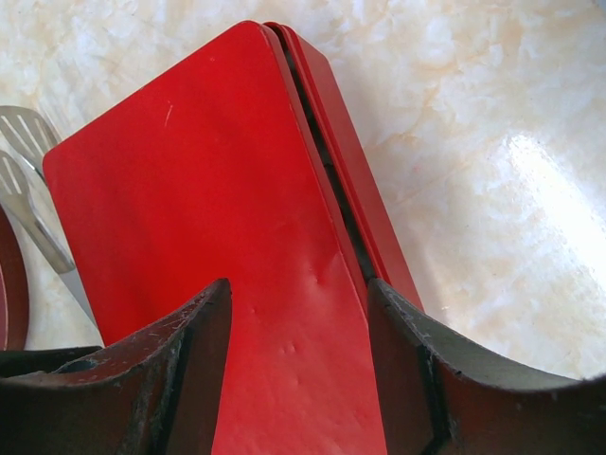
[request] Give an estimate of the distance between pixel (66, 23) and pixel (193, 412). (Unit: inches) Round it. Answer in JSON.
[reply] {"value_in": 15}
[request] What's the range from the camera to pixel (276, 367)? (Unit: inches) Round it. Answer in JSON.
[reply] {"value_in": 9}
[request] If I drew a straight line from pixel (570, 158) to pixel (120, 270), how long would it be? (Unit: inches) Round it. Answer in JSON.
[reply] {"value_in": 11}
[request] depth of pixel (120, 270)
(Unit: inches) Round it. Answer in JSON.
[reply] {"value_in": 10}
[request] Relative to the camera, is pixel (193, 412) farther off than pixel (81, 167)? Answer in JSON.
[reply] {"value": false}
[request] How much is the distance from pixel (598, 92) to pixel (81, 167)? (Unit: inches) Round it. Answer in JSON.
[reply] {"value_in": 12}
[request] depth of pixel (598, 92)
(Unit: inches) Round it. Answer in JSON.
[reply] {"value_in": 9}
